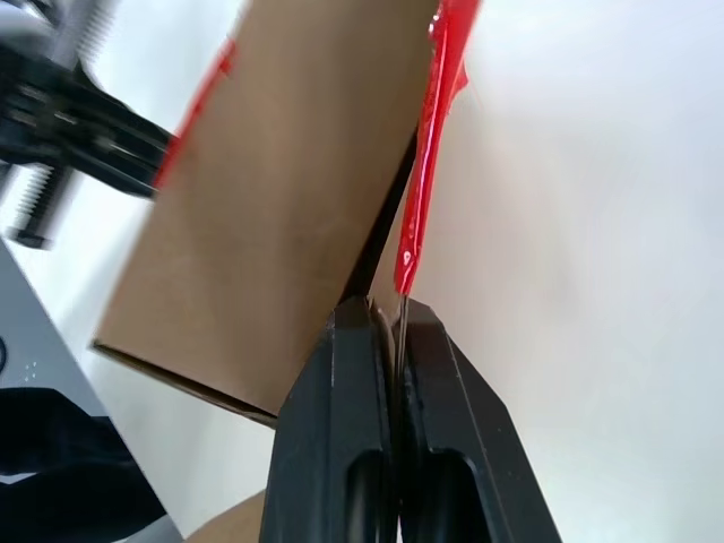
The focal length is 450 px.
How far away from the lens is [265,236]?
0.11m

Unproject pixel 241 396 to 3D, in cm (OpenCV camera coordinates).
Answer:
(-2.5, 2.8, 10.0)

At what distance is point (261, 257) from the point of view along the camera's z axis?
4.19 inches

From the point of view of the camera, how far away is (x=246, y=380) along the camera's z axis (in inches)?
3.96

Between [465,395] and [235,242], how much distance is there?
0.07 meters

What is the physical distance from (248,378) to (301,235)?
0.04 metres

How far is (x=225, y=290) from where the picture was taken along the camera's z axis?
4.09 inches

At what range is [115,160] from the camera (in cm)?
18.1

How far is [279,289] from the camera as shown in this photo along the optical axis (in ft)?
0.35

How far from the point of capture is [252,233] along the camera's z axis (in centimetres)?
10.6

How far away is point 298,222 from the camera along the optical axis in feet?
0.36

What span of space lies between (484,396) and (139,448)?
0.25m

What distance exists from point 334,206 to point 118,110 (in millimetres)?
125

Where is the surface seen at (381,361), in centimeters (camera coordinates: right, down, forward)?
(0.4, 1.4, 6.8)

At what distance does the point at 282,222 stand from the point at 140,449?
21.1 centimetres

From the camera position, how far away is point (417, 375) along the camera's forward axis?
66 mm

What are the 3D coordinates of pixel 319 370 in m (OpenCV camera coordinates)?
(-0.005, 0.015, 0.067)
